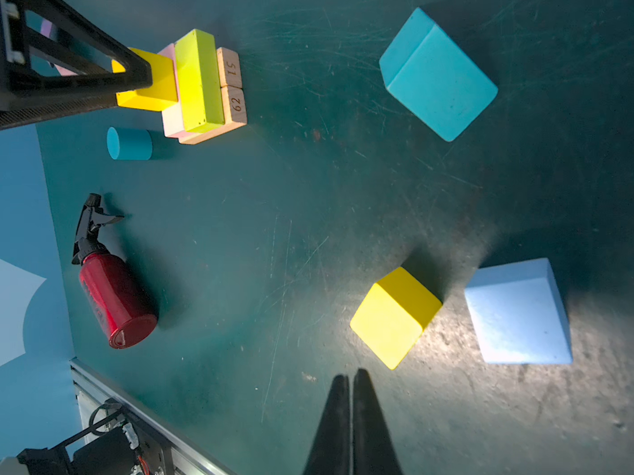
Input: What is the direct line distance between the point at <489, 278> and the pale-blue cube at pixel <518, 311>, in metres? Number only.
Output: 0.017
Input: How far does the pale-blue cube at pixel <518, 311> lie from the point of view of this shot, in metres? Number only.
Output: 0.108
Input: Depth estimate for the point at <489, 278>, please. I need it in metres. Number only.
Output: 0.120
